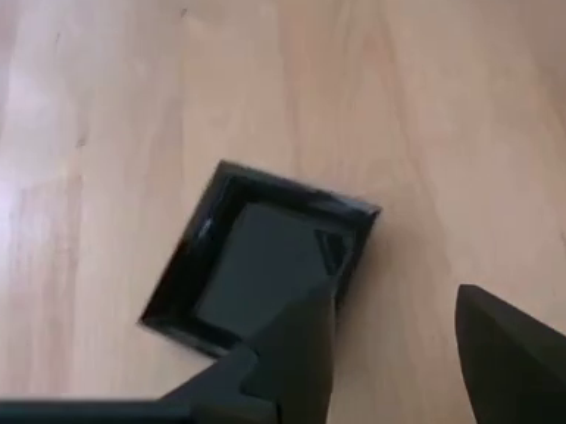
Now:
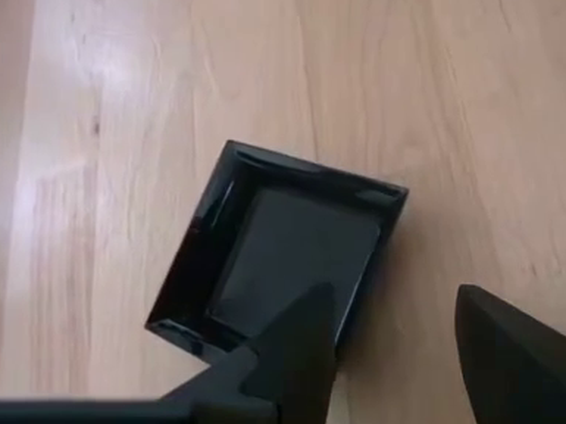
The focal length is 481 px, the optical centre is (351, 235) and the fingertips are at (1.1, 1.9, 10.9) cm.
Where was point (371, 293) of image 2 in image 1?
[347, 297]
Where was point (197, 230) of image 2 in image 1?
[190, 238]
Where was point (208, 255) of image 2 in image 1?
[197, 261]
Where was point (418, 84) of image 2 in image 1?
[386, 123]
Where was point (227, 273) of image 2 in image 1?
[213, 277]
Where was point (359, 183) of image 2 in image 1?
[338, 201]
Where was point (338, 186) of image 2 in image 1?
[319, 203]
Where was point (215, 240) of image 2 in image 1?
[204, 248]
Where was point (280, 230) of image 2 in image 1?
[265, 240]
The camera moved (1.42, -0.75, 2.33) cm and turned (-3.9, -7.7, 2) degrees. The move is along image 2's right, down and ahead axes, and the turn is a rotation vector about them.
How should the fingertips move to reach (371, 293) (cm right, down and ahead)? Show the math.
Same point in image 1: (347, 297)
Lens distortion: small
Corrected for the turn = (347, 297) rotated by (3.9, 7.7, -2) degrees = (413, 263)
Disparity in x = 413 - 371 = 42 px
Pixels from centre = 413 - 351 = 62 px
Depth = (focal length * move right - pixels from centre * move ahead) / disparity = (481 * 1.42 - 62 * 2.33) / 42 = (683.02 - 144.46) / 42 = 538.56 / 42 = 12.8 cm
Right of the camera = (x - centre x) * depth / focal length = (371 - 351) * 12.8 / 481 = 0.5 cm
Down from the camera = (y - centre y) * depth / focal length = (293 - 235) * 12.8 / 481 = 1.5 cm
Offset = (right, down, depth) - fingertips = (0.5, 1.5, 12.8) - (1.1, 1.9, 10.9) = (-0.6, -0.4, 1.9) cm
If I closed now, would that point be between the fingertips? no
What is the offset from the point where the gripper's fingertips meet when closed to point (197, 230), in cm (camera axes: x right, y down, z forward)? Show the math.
Same point in image 1: (190, 238)
Lens distortion: small
Corrected for the turn = (190, 238) rotated by (3.9, 7.7, -2) degrees = (259, 210)
Disparity in x = 259 - 197 = 62 px
Pixels from centre = 259 - 351 = -92 px
Depth = (focal length * move right - pixels from centre * move ahead) / disparity = (481 * 1.42 - (-92) * 2.33) / 62 = (683.02 - (-214.36)) / 62 = 897.38 / 62 = 14.5 cm
Right of the camera = (x - centre x) * depth / focal length = (197 - 351) * 14.5 / 481 = -4.6 cm
Down from the camera = (y - centre y) * depth / focal length = (230 - 235) * 14.5 / 481 = -0.2 cm
Offset = (right, down, depth) - fingertips = (-4.6, -0.2, 14.5) - (1.1, 1.9, 10.9) = (-5.7, -2.1, 3.6) cm
If I closed now, would that point be between the fingertips? no
